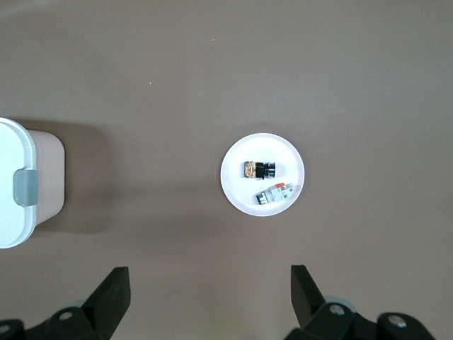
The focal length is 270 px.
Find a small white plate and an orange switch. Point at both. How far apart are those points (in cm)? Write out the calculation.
Small white plate: at (237, 185), depth ≈ 62.1 cm
Orange switch: at (259, 170), depth ≈ 59.7 cm
Offset across the image ≈ 5.9 cm
Depth offset = 62.1 − 59.7 = 2.4 cm
Total distance = √(offset across the image² + depth offset²) = √(5.9² + 2.4²) = 6.4 cm
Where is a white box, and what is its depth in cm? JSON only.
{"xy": [14, 152], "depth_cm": 47.1}
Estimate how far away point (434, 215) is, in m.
0.62
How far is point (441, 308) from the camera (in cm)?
64.7
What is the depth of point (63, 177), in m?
0.62
